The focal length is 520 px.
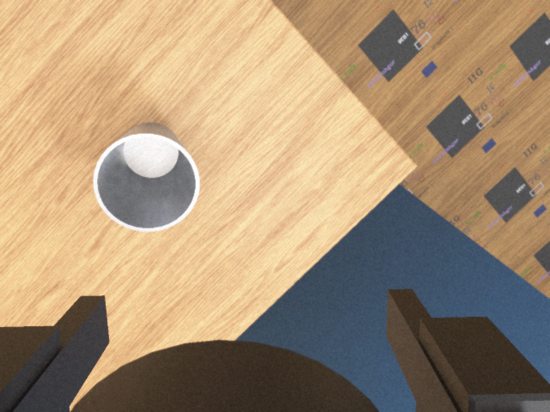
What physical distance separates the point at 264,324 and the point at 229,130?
0.69 m

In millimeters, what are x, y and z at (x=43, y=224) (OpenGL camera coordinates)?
(-252, -20, -561)

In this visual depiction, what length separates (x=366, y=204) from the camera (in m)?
0.63

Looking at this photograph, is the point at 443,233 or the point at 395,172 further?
the point at 443,233

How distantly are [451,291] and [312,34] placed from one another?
0.82m

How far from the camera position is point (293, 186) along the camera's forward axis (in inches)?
23.68

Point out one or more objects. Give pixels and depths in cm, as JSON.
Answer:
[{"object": "cup", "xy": [146, 179], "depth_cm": 55.4}]

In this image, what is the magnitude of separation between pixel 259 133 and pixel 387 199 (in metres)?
0.63

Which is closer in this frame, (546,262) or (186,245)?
(186,245)

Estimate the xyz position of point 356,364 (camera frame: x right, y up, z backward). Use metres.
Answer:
(0.137, -0.268, -0.873)

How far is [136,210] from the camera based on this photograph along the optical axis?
489mm

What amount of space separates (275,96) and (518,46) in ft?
3.97

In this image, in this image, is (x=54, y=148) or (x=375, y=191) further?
(x=375, y=191)

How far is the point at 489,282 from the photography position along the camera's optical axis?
0.78 m

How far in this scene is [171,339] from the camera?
2.110 ft

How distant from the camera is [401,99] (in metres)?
1.47

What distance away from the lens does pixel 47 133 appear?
0.53 metres

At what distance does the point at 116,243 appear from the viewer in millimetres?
585
